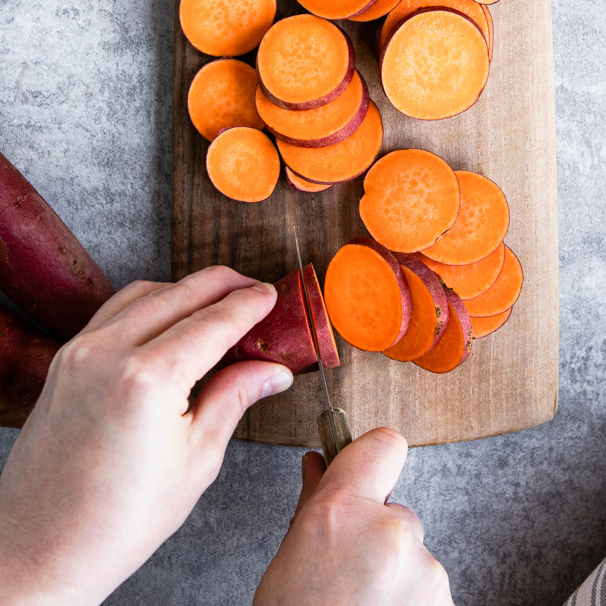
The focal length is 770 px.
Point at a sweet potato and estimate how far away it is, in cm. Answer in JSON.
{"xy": [288, 332], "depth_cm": 44.0}
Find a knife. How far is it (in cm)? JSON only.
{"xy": [331, 414], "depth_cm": 41.1}
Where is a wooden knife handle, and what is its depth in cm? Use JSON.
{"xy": [328, 433], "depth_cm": 41.2}
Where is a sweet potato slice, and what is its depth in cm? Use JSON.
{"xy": [366, 296], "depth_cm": 44.4}
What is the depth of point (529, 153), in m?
0.47
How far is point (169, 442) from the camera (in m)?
0.35
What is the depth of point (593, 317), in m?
0.52
